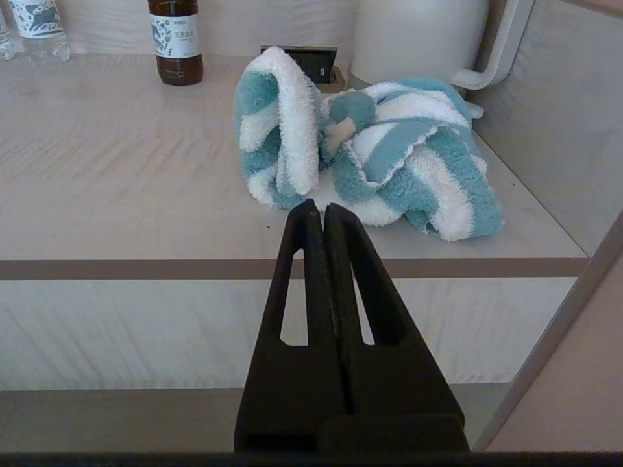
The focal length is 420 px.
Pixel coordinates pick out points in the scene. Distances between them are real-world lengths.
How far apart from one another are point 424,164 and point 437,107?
7.0 centimetres

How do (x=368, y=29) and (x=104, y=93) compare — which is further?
(x=104, y=93)

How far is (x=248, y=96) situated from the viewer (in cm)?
30.5

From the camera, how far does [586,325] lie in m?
0.364

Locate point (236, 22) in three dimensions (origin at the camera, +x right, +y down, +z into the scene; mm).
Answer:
(-124, -349, 683)

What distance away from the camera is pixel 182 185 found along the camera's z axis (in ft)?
1.272

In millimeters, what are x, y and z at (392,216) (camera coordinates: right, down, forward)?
(60, -13, 313)

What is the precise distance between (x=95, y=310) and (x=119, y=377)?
9.6 centimetres

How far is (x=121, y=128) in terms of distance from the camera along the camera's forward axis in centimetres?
47.4

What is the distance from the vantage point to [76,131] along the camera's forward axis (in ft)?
1.521

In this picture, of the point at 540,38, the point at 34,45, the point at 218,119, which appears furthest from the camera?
the point at 34,45

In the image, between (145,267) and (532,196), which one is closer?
(145,267)

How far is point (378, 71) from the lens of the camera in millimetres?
465

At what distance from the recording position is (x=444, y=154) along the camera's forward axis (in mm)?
325

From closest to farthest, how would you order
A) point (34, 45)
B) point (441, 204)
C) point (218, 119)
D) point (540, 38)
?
1. point (441, 204)
2. point (540, 38)
3. point (218, 119)
4. point (34, 45)

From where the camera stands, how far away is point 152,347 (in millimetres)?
361

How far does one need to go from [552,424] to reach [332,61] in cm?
54.1

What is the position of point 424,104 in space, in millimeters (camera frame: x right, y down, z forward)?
(94, -108, 355)

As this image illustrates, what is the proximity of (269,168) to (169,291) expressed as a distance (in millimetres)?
128

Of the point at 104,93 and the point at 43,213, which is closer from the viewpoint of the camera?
the point at 43,213

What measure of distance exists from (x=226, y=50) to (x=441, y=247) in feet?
1.832

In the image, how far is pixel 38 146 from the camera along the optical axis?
1.414 feet

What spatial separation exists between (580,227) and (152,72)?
1.960 feet
